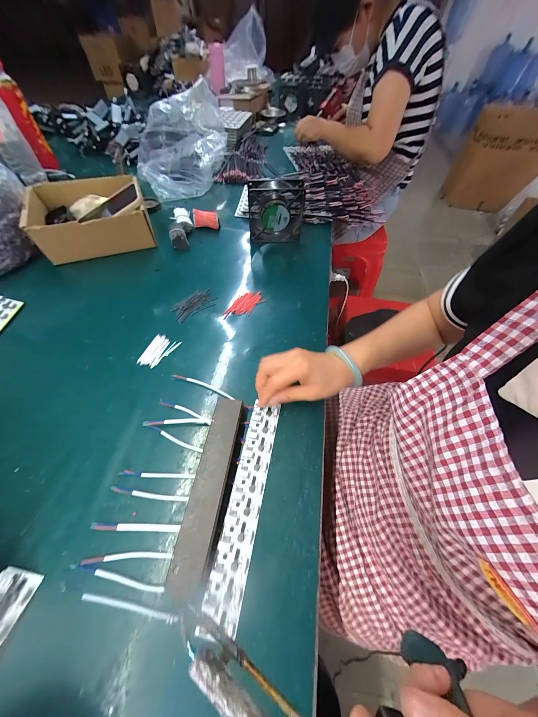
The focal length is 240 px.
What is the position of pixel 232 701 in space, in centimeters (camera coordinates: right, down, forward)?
(-1.8, 17.3, 12.2)

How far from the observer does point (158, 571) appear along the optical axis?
24.9 cm

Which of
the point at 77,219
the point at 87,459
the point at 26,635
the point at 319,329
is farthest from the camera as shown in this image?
the point at 77,219

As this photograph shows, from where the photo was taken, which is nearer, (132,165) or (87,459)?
(87,459)

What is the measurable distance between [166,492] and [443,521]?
0.937 feet

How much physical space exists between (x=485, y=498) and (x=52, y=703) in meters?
0.392

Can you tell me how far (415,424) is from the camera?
0.842ft

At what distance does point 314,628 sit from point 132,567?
0.191 m

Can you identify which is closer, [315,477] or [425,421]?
[425,421]

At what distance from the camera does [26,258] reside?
0.506 meters

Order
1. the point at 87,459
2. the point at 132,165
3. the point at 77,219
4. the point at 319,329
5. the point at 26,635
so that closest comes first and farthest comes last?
the point at 26,635, the point at 87,459, the point at 319,329, the point at 77,219, the point at 132,165

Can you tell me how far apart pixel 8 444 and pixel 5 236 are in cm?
39.9

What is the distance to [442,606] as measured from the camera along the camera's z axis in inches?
11.54

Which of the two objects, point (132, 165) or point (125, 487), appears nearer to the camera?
point (125, 487)

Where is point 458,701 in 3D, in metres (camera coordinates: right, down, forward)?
(0.130, 0.235, 0.166)

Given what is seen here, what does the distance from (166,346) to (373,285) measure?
108.1cm

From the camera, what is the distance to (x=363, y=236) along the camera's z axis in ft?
3.441

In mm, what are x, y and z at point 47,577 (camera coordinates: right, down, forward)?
(-225, 223, 246)

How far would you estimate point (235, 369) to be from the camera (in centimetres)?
39.2

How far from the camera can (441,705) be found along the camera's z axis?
136 millimetres

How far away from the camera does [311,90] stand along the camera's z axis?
54.80 inches

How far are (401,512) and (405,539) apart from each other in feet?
0.095

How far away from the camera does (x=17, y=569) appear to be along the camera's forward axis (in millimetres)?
248
